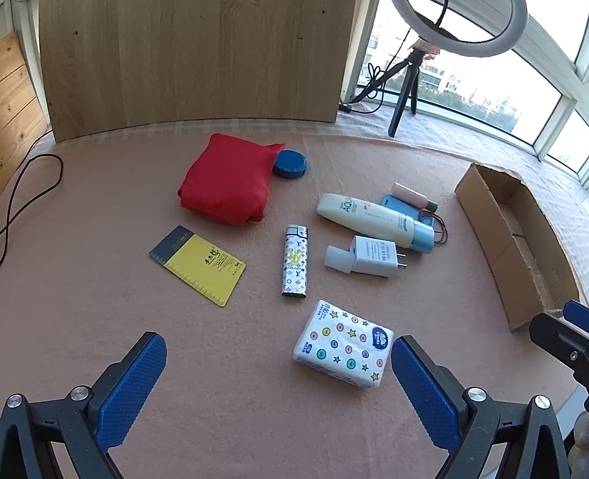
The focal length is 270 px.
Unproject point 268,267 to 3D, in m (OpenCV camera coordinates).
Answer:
(-0.025, 0.027, 0.259)

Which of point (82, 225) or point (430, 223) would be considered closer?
point (82, 225)

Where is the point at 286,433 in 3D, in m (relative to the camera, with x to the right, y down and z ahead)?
(-0.004, 0.149, 0.172)

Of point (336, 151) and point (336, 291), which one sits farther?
point (336, 151)

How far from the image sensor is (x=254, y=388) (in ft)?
0.627

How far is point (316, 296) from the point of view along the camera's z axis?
24.9cm

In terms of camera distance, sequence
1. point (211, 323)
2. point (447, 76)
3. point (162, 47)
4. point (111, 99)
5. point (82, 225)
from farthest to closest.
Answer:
point (447, 76) → point (111, 99) → point (162, 47) → point (82, 225) → point (211, 323)

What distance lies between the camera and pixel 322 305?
218 mm

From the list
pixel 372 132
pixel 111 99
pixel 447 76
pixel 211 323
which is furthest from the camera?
pixel 447 76

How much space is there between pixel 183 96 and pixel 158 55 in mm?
86

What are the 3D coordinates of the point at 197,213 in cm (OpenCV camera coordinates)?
(-10.6, -3.0, 28.7)

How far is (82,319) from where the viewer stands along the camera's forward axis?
0.629 feet

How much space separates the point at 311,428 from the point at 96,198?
35.0 centimetres

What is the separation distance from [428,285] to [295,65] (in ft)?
1.220

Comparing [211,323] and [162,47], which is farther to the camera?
[162,47]

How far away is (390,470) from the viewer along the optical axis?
15.6 cm

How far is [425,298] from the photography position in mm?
265

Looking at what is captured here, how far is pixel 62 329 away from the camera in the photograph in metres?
0.180

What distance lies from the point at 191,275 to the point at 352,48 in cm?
50.2

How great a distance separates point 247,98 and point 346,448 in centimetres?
47.4

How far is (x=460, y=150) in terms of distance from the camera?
50.6 centimetres

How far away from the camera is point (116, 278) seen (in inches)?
8.82

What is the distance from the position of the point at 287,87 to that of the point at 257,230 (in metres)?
0.267
